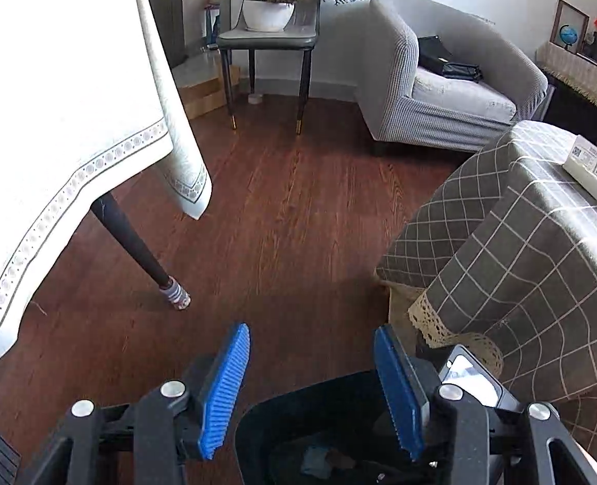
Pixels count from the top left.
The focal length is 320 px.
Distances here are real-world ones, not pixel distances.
Point <495, 8> to point <118, 171>, how far? No need to be exact. 183 centimetres
Can you see the dark leg? Yes
How far does point <469, 63> sit from point <368, 68>? No need to be exact. 48 centimetres
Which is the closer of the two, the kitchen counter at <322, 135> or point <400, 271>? I can't answer that: there isn't a kitchen counter in the photo.
Check which of point <288, 399> and the grey armchair is farther from the camera. The grey armchair
